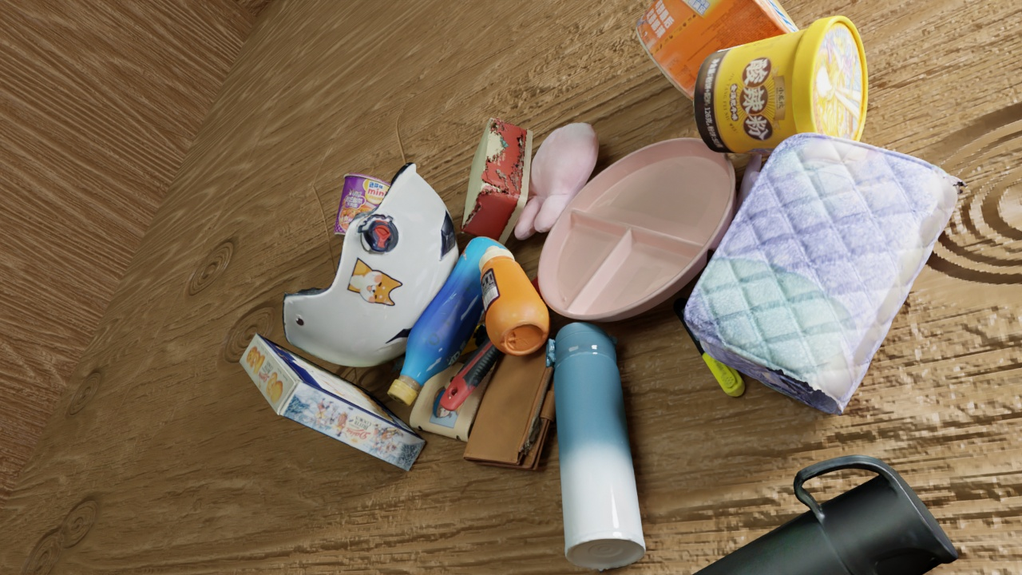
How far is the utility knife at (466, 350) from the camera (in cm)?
91.9
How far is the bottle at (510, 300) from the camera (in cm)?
78.3
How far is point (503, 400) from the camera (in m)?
0.741
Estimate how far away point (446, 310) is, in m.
0.827
